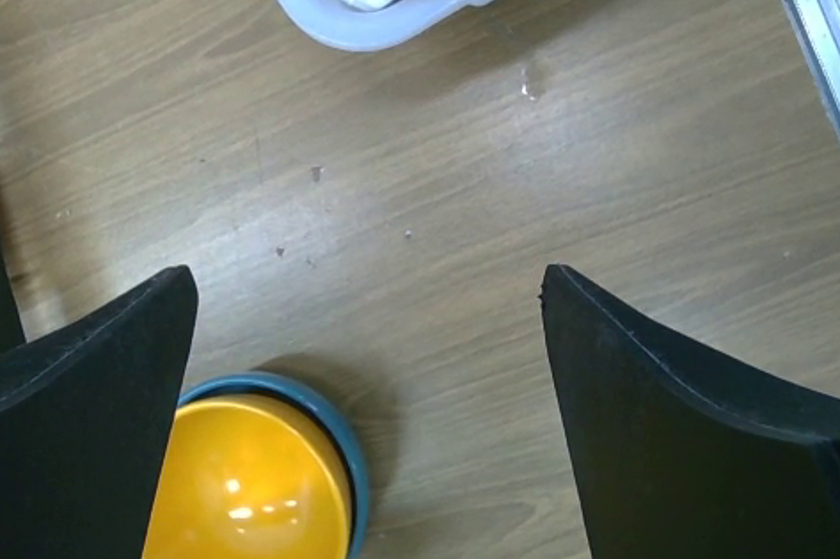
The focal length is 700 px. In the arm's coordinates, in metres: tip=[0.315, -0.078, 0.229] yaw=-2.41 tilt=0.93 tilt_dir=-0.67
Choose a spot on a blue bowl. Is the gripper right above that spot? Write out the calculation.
Blue bowl: at (288, 391)
Where the gripper would land: (475, 244)
Error right in the picture ≈ -0.085 m
Error up in the picture ≈ -0.068 m
Picture right, in the arm's axes = (cos(yaw), sin(yaw)) = (cos(-2.41), sin(-2.41)) = (-0.744, -0.668)
Picture up, in the arm's axes = (-sin(yaw), cos(yaw)) = (0.668, -0.744)
Move = error right × picture right + error up × picture up = -0.085 × (-0.744, -0.668) + (-0.068) × (0.668, -0.744) = (0.018, 0.107) m
New position = tip + move = (0.315, -0.078) + (0.018, 0.107) = (0.333, 0.029) m
Distance to move = √(0.018² + 0.107²) = 0.109 m
Lined up (within 0.02 m)? 0.109 ≥ 0.02, so no
